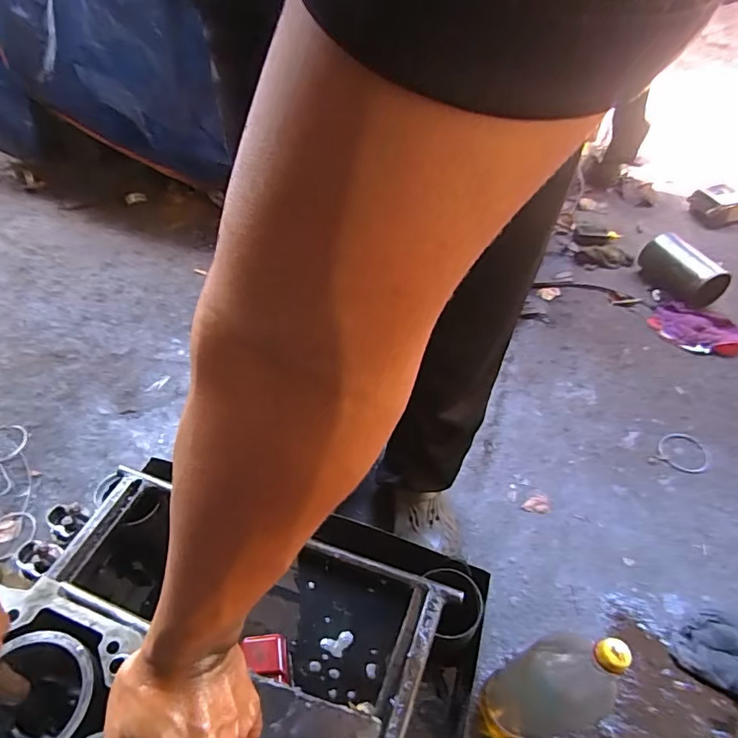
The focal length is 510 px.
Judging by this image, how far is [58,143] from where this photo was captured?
1695mm

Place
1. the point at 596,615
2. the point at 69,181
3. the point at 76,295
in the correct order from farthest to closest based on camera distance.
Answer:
the point at 69,181 > the point at 76,295 > the point at 596,615

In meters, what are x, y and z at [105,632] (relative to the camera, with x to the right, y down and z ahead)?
(-0.193, 0.193, 0.338)

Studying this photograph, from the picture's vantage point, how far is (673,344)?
1363 mm

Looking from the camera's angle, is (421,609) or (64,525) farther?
(64,525)

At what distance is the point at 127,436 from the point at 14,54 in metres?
1.249

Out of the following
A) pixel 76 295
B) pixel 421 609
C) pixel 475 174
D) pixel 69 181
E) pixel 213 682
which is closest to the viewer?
pixel 475 174

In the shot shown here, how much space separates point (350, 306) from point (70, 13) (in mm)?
1793

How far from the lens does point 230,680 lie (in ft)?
1.033

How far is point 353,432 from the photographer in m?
0.183

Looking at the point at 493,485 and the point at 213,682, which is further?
the point at 493,485

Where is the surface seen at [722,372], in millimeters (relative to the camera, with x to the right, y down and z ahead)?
(863, 24, 1303)

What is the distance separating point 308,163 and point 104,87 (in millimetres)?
1770

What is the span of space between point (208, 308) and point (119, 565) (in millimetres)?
855

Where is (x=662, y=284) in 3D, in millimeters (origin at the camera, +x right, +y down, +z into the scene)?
(796, -213, 1478)

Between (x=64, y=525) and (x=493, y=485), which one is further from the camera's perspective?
(x=493, y=485)

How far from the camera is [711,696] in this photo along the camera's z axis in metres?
0.759

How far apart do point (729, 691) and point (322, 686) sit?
2.101 ft

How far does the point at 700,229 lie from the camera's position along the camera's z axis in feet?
5.877

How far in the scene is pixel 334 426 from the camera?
17.9 cm

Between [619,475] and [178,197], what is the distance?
1487 millimetres

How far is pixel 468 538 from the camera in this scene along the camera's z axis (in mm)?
913

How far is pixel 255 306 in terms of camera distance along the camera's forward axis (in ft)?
0.536
